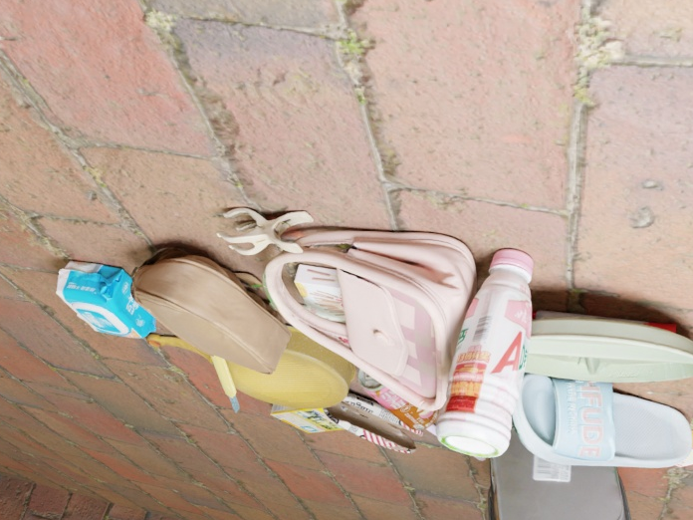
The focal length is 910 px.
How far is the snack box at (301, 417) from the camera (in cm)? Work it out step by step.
Opposite edges: (273, 417), (336, 423)
True span parallel to the image plane ≈ 10.5 cm
Span in pixels = √((336 - 273)² + (423 - 417)²) = 63 px
Distance = focal length × true span / span in pixels = 910 × 10.5 / 63 = 151.7 cm
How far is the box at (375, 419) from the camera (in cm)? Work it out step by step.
Opposite edges: (326, 408), (415, 450)
True span parallel to the image plane ≈ 15.2 cm
Span in pixels = √((415 - 326)² + (450 - 408)²) = 98 px
Distance = focal length × true span / span in pixels = 910 × 15.2 / 98 = 141.1 cm
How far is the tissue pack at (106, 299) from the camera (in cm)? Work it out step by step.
Opposite edges: (69, 261), (145, 337)
True span parallel to the image plane ≈ 14.7 cm
Span in pixels = √((145 - 69)² + (337 - 261)²) = 107 px
Distance = focal length × true span / span in pixels = 910 × 14.7 / 107 = 125.0 cm
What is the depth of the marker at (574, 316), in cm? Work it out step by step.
Opposite edges: (534, 315), (678, 327)
True span parallel to the image plane ≈ 15.1 cm
Span in pixels = √((678 - 534)² + (327 - 315)²) = 144 px
Distance = focal length × true span / span in pixels = 910 × 15.1 / 144 = 95.4 cm
